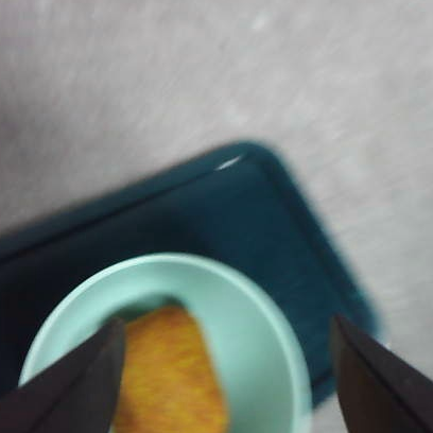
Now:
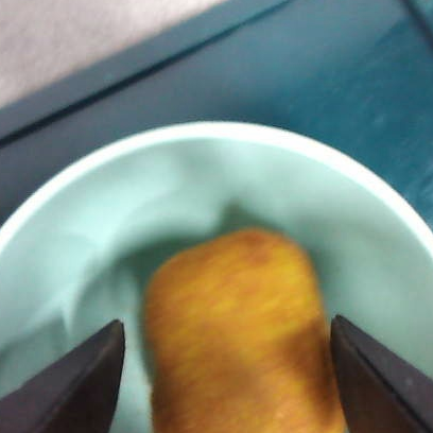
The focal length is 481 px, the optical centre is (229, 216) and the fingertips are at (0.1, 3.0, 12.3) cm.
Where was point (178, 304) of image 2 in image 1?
[132, 351]
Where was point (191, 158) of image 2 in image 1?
[149, 271]
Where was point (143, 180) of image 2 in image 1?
[121, 283]
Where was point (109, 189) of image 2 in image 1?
[104, 289]
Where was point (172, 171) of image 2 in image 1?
[137, 277]
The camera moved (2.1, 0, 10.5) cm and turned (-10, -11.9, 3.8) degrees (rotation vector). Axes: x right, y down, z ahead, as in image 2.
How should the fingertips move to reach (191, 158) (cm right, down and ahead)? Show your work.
Match in image 1: (149, 271)
Lens distortion: small
Corrected for the turn = (149, 271) rotated by (10, 11.9, -3.8) degrees = (251, 188)
Shift in x = 251 - 191 = 60 px
Pixels from centre = 251 - 229 = 22 px
Depth = (focal length · move right - pixels from centre · move ahead) / shift = (481 · 2.1 - 22 · 10.5) / 60 = (1010.1 - 231) / 60 = 779.1 / 60 = 13.0 cm
Right of the camera = (x - centre x) · depth / focal length = (191 - 229) · 13.0 / 481 = -1.0 cm
Down from the camera = (y - centre y) · depth / focal length = (158 - 216) · 13.0 / 481 = -1.6 cm
Offset = (right, down, depth) - fingertips = (-1.0, -1.6, 13.0) - (0.1, 3.0, 12.3) = (-1.1, -4.6, 0.7) cm
Between the fingers? no
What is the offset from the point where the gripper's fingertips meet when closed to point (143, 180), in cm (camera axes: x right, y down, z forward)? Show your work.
Match in image 1: (121, 283)
Lens distortion: small
Corrected for the turn = (121, 283) rotated by (10, 11.9, -3.8) degrees = (225, 201)
Shift in x = 225 - 143 = 82 px
Pixels from centre = 225 - 229 = -4 px
Depth = (focal length · move right - pixels from centre · move ahead) / shift = (481 · 2.1 - (-4) · 10.5) / 82 = (1010.1 - (-42)) / 82 = 1052.1 / 82 = 12.8 cm
Right of the camera = (x - centre x) · depth / focal length = (143 - 229) · 12.8 / 481 = -2.3 cm
Down from the camera = (y - centre y) · depth / focal length = (180 - 216) · 12.8 / 481 = -1.0 cm
Offset = (right, down, depth) - fingertips = (-2.3, -1.0, 12.8) - (0.1, 3.0, 12.3) = (-2.4, -4.0, 0.5) cm
Between the fingers? no
